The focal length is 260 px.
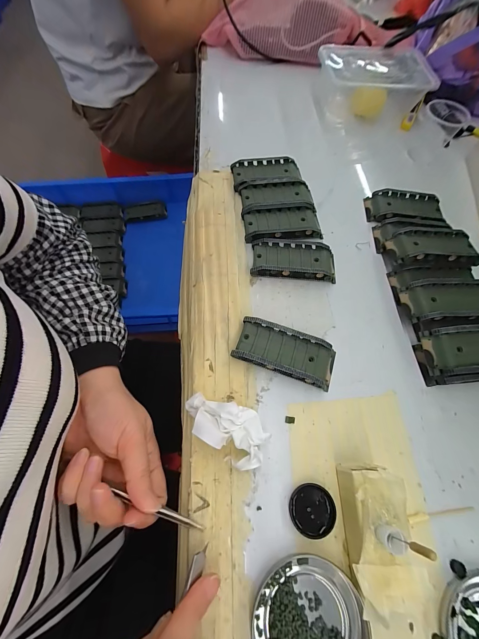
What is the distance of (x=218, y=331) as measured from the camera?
0.875 feet

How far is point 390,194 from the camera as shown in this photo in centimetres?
35.1

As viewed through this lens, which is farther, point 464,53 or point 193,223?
point 464,53

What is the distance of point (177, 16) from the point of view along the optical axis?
20.23 inches

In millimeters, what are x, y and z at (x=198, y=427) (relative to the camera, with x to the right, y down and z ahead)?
(-32, 83, 204)

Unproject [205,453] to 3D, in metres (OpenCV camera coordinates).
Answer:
(-0.029, 0.115, 0.227)

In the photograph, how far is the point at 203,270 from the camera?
298mm

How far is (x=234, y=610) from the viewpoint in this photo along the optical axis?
0.187 m

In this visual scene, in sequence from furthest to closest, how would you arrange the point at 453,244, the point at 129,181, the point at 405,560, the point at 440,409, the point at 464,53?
1. the point at 129,181
2. the point at 464,53
3. the point at 453,244
4. the point at 440,409
5. the point at 405,560

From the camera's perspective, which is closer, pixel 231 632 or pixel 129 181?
pixel 231 632

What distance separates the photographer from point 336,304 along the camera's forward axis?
0.971 feet

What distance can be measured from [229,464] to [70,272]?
26.0cm

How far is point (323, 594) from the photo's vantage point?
193 millimetres

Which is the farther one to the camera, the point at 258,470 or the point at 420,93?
the point at 420,93

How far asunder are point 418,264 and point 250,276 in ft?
0.619

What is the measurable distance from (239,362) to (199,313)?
0.216 feet

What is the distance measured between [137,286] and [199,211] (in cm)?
31.0

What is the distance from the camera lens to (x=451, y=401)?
0.257 metres

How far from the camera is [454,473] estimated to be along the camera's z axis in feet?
0.756

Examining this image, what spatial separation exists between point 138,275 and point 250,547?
21.06 inches

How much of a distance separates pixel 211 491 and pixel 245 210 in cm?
30.0

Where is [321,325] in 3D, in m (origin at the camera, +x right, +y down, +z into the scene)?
(0.088, 0.006, 0.282)

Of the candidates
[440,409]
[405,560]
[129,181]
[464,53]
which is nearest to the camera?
[405,560]
